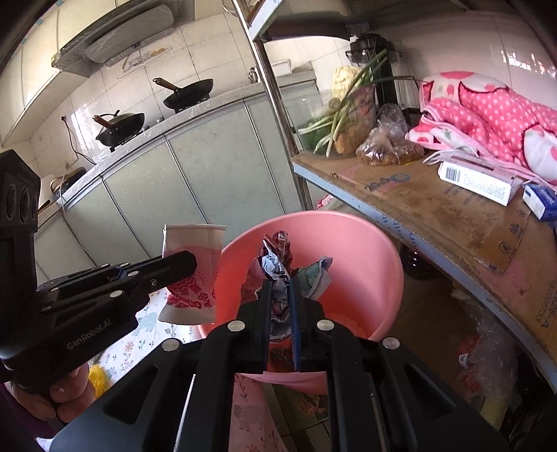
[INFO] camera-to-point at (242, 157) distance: 38 inches.
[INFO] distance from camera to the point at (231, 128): 35 inches.
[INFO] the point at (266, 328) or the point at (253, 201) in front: The point at (266, 328).
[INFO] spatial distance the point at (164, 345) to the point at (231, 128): 38 inches.
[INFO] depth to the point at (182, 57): 39 inches.
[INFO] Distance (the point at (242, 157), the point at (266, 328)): 38 inches.
